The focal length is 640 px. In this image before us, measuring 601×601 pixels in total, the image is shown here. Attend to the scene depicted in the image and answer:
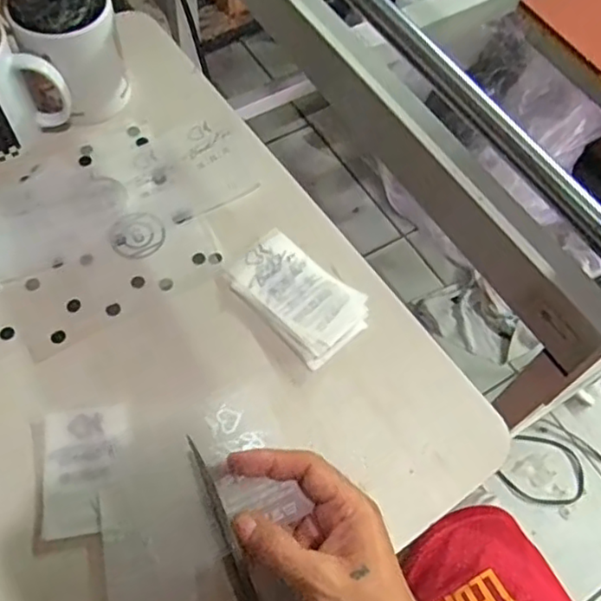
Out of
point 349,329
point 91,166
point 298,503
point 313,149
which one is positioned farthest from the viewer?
point 313,149

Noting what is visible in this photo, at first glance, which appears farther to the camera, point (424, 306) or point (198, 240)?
point (424, 306)

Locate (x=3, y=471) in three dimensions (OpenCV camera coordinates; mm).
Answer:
(-200, 115, 426)

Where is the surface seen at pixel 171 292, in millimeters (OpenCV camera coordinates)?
(-100, -6, 496)

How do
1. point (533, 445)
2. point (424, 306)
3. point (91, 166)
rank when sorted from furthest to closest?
point (424, 306), point (533, 445), point (91, 166)

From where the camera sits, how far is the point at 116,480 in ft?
1.40

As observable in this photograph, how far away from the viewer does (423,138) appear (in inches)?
25.39

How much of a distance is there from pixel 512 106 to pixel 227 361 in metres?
1.00

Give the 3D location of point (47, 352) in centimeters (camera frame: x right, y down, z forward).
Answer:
(-18.6, 3.8, 46.7)

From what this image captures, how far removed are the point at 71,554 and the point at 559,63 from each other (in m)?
0.61

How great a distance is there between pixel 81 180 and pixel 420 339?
1.010 ft

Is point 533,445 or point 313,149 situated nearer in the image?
point 533,445

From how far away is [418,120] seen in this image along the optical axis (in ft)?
2.14

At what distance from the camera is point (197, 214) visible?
53.0 centimetres

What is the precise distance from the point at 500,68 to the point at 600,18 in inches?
25.82

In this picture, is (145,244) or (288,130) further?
(288,130)

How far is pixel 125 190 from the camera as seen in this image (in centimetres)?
53.2

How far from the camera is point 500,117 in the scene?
565 millimetres

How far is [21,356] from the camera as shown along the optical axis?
1.522ft

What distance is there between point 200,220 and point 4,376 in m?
0.19

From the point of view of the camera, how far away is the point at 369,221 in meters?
1.45

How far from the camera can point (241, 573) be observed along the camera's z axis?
0.36 m

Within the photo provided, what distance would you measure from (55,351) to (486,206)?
0.41 meters
